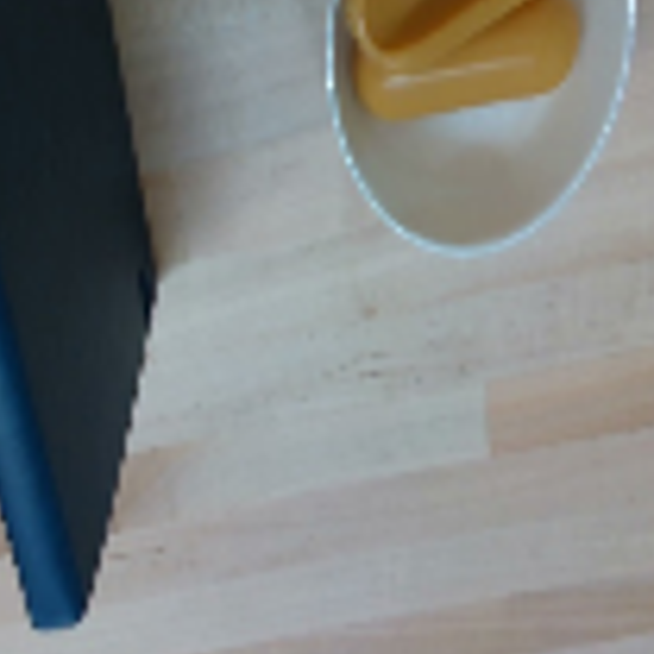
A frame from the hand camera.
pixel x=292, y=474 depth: 0.412 meters
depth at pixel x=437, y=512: 0.422 meters
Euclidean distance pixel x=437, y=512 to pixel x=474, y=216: 0.155 meters
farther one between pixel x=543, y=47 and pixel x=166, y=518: pixel x=166, y=518
